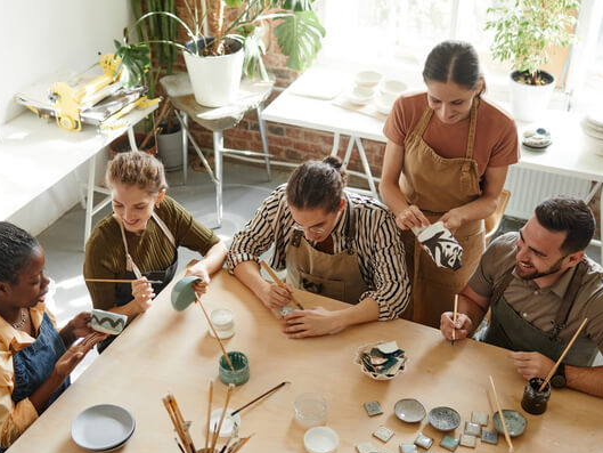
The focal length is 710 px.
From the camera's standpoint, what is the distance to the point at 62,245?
4.35m

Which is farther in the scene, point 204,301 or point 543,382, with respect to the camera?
point 204,301

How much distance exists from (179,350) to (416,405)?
771mm

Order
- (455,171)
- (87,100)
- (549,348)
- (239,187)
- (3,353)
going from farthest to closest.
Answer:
1. (239,187)
2. (87,100)
3. (455,171)
4. (549,348)
5. (3,353)

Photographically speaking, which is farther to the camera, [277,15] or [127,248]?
[277,15]

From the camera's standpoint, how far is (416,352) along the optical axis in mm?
2293

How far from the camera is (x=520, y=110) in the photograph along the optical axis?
4.00 meters

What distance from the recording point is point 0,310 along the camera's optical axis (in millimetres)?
2010

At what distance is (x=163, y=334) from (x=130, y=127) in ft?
6.59

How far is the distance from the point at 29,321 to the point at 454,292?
167cm

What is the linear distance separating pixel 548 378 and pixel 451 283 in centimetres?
90

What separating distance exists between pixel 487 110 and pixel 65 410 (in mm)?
1850

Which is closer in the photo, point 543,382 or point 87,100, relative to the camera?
point 543,382

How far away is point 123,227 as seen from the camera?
256cm

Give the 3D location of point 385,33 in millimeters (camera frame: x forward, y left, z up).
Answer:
(4742, -553, 1269)

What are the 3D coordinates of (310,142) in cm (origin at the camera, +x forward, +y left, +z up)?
(512, -6, 61)

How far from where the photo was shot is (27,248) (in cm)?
198

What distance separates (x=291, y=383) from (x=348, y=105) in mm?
2342

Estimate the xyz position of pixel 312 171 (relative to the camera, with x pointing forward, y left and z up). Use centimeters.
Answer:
(231, -4, 18)

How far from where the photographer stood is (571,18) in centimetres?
387

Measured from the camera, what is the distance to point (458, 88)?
2.57 metres

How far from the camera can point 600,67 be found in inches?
174

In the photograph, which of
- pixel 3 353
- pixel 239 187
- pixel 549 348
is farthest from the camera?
pixel 239 187
